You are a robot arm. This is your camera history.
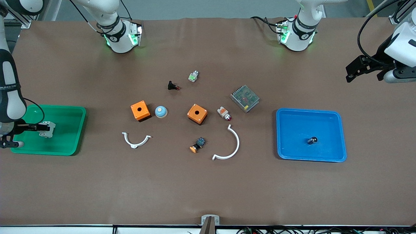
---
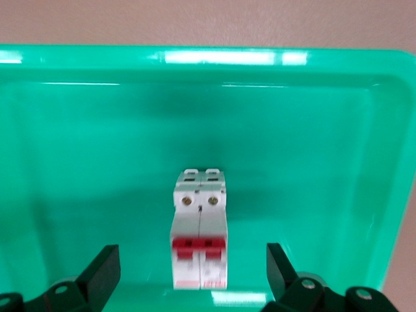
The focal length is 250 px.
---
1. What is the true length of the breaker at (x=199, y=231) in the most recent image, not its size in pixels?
About 8 centimetres.
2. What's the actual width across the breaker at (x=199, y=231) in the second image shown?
About 4 centimetres.
